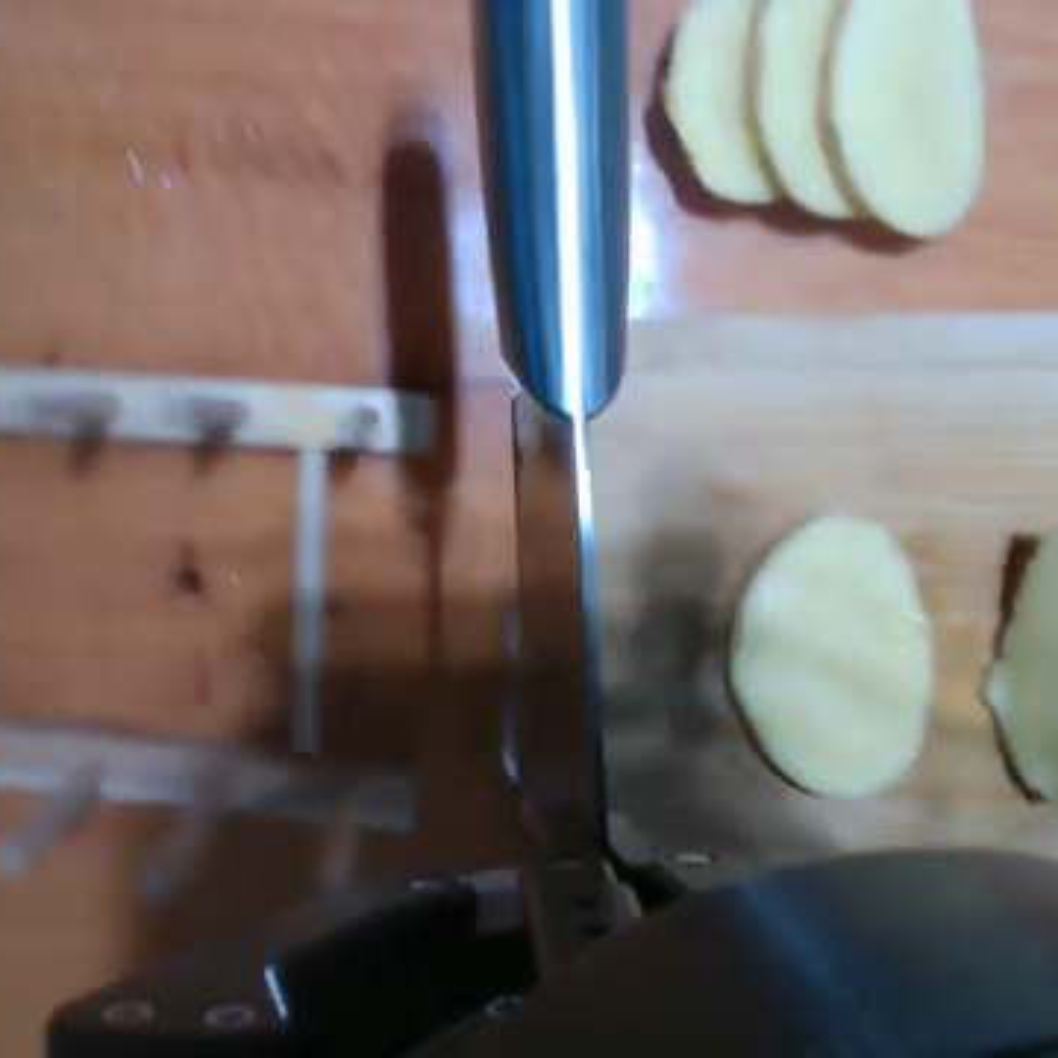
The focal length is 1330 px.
[INFO] distance from camera to the slice near (836, 645): 0.418 metres
[INFO] the slice near (836, 645) measured width: 0.059 metres
[INFO] the slice near (836, 645) real-world length: 0.087 metres
